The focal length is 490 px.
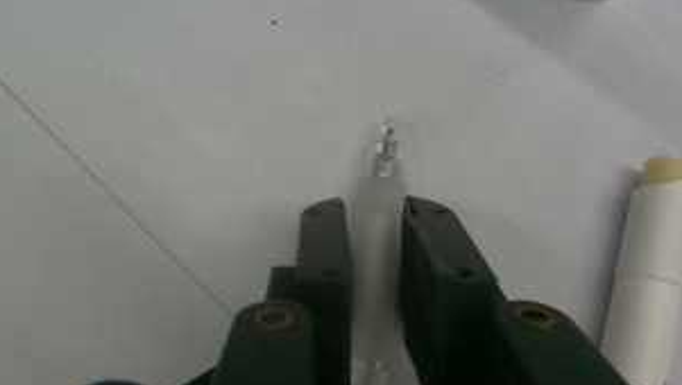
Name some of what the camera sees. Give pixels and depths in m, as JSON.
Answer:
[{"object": "thin frosted pen", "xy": [386, 184], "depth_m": 0.101}]

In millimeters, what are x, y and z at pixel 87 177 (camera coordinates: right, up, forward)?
(-61, 4, 117)

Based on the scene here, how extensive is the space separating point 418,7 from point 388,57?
16 millimetres

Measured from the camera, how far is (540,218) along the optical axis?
11.6 centimetres

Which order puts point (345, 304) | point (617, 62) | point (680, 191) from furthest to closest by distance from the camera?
point (617, 62), point (680, 191), point (345, 304)

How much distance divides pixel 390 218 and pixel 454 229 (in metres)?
0.01

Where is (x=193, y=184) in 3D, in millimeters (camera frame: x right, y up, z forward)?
(-35, 2, 117)

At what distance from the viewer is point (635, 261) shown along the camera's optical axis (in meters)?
0.10

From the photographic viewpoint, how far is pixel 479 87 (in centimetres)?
12.4

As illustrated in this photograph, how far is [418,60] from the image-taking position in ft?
0.41

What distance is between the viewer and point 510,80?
0.409 ft

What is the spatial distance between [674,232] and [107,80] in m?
0.14

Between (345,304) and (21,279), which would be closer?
(345,304)

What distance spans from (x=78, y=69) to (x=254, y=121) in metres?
0.05

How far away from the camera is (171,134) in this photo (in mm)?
120

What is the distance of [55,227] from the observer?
114 millimetres

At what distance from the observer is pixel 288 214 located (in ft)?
0.38

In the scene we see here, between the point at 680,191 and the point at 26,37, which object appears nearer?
the point at 680,191
